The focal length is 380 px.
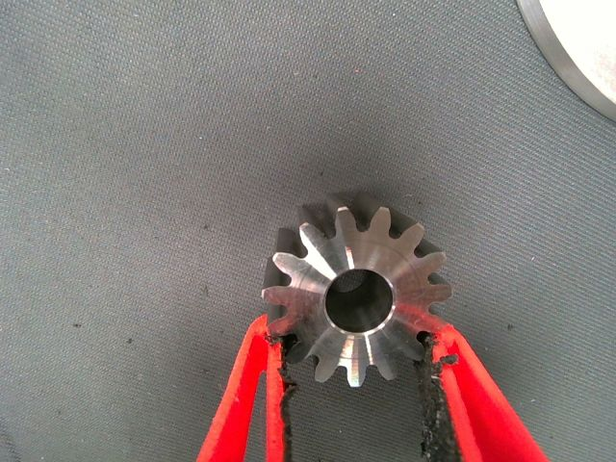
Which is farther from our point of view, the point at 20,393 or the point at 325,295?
the point at 20,393

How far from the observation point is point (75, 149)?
0.09m

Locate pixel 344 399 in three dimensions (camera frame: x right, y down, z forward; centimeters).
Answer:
(0.9, 5.0, 11.3)

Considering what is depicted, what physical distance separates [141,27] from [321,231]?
63 millimetres

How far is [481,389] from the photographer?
0.227 ft

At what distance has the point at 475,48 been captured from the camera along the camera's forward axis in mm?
94

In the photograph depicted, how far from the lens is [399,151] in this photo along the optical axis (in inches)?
3.85

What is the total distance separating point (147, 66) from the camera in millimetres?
88

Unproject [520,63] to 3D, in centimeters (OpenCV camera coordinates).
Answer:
(5.3, -4.4, 9.5)

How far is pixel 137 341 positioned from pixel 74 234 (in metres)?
0.03

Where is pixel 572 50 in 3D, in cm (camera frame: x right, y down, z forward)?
(6.3, -4.5, 9.1)

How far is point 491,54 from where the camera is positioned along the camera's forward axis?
0.09 meters

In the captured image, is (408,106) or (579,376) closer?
(408,106)

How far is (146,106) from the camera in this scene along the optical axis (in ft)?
0.29

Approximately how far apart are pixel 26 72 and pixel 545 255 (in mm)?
143

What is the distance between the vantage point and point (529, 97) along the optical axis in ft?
0.32

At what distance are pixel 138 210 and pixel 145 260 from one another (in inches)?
0.52

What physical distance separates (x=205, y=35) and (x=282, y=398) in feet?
0.27

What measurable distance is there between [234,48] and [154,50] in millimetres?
19

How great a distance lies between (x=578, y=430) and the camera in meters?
0.12
